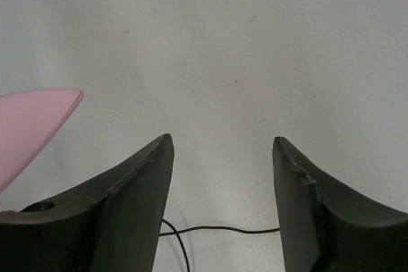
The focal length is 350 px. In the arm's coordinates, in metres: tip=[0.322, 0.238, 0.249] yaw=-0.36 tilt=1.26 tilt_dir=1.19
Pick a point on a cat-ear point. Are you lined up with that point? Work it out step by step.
Cat-ear point: at (14, 130)
Spot straight below the gripper: (215, 202)
Error right in the picture: about -0.083 m
Error up in the picture: about 0.001 m
Picture right, in the arm's axes = (cos(yaw), sin(yaw)) = (cos(-0.36), sin(-0.36)) = (0.936, -0.352)
Picture up, in the arm's axes = (-sin(yaw), cos(yaw)) = (0.352, 0.936)
Move = error right * picture right + error up * picture up = -0.083 * (0.936, -0.352) + 0.001 * (0.352, 0.936) = (-0.077, 0.030) m
Target = tip + move = (0.322, 0.238) + (-0.077, 0.030) = (0.245, 0.268) m
Length of the move = sqrt((-0.077)^2 + 0.030^2) = 0.083 m
Lined up (within 0.02 m)? 0.083 >= 0.02, so no
